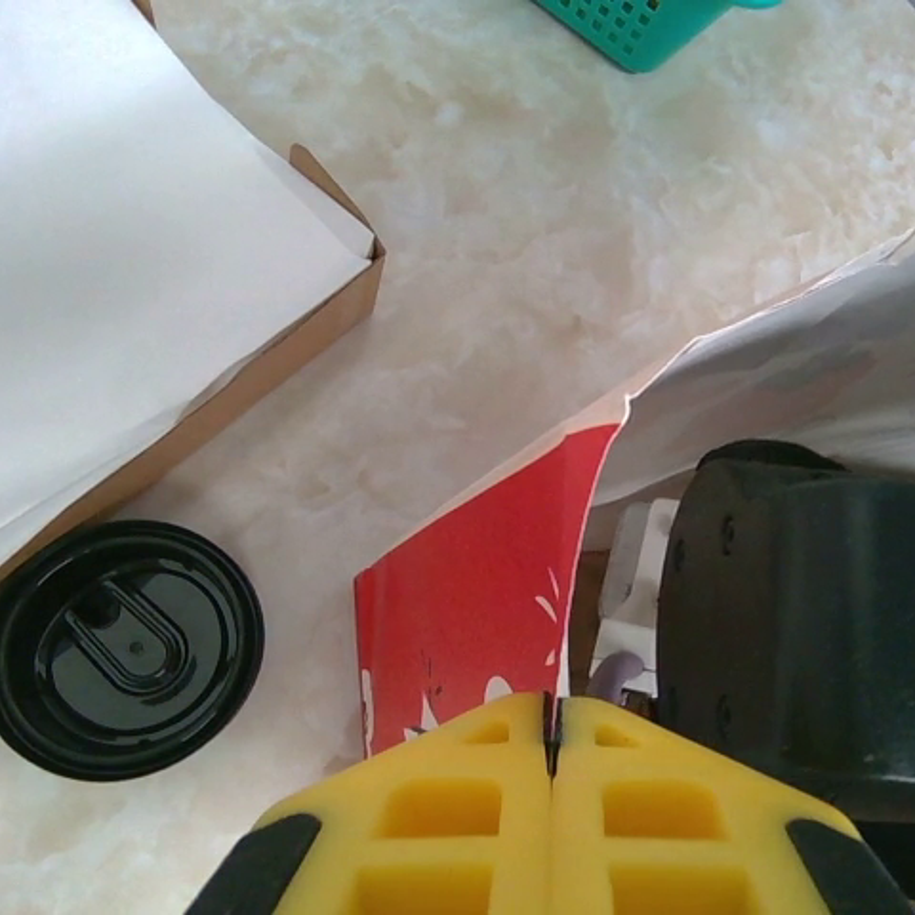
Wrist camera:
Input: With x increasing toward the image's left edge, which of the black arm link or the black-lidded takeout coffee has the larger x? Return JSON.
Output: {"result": "the black-lidded takeout coffee"}
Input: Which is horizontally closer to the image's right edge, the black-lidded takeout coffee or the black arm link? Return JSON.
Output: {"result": "the black arm link"}
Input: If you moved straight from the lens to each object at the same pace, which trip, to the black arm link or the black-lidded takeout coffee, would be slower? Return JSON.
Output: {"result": "the black-lidded takeout coffee"}
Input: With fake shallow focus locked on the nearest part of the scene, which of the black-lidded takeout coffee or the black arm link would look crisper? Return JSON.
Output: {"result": "the black arm link"}
